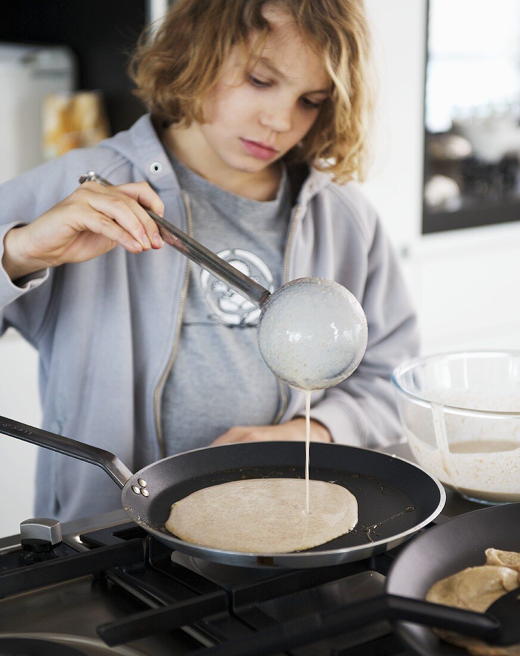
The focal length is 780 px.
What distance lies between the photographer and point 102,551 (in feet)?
2.20

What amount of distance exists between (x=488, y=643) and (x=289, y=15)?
2.85ft

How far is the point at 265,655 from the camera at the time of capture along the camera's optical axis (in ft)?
1.65

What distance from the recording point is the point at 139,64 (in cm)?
133

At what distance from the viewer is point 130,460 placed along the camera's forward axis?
3.96ft

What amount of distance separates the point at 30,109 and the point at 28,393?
0.83 m

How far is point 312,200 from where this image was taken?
53.7 inches

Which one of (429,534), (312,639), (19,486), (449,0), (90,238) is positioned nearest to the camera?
(312,639)

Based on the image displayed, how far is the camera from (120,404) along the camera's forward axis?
46.3 inches

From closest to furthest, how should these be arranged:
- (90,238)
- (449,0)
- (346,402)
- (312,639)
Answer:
1. (312,639)
2. (90,238)
3. (346,402)
4. (449,0)

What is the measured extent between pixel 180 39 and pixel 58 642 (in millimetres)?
956

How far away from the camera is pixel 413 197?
2.67 metres

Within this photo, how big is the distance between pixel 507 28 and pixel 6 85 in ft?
6.33

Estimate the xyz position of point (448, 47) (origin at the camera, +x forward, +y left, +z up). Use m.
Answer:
(2.76, -0.67, 0.99)

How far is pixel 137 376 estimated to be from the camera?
1214 millimetres

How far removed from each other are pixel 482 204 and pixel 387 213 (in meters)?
0.60

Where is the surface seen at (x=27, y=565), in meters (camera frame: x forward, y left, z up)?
(0.67, 0.20, -0.21)

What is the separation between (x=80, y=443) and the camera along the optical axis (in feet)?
2.45

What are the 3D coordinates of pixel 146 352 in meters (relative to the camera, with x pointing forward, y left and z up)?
(1.21, 0.18, -0.04)

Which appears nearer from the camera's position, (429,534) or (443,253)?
(429,534)

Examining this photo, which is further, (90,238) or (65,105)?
(65,105)

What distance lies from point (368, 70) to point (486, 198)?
1983mm
